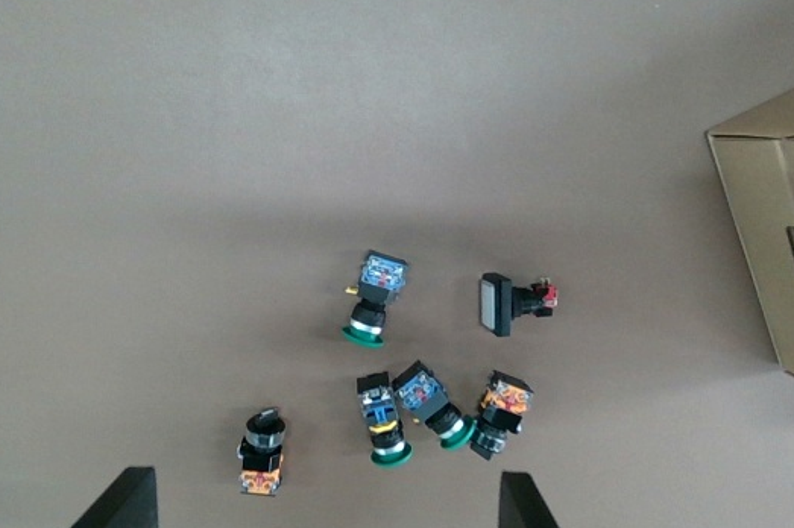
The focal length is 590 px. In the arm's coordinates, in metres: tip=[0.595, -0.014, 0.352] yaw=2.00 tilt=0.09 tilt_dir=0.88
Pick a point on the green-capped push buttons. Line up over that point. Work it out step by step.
Green-capped push buttons: pixel (424, 393)
Going straight down, the gripper lands at: (340, 261)
Offset right in the image ~ 0.071 m
Offset up in the image ~ -0.114 m
Image right, in the arm's axes = (cos(yaw), sin(yaw)) = (cos(2.00), sin(2.00)) = (-0.416, 0.909)
Image up, in the arm's axes = (-sin(yaw), cos(yaw)) = (-0.909, -0.416)
Move = offset right * image right + offset up * image up = 0.071 * (-0.416, 0.909) + (-0.114) * (-0.909, -0.416) = (0.074, 0.112) m
Target = tip + move = (0.595, -0.014) + (0.074, 0.112) = (0.669, 0.098) m
Length of the move = sqrt(0.074**2 + 0.112**2) = 0.134 m
Already lined up (within 0.02 m)? 0.134 >= 0.02, so no
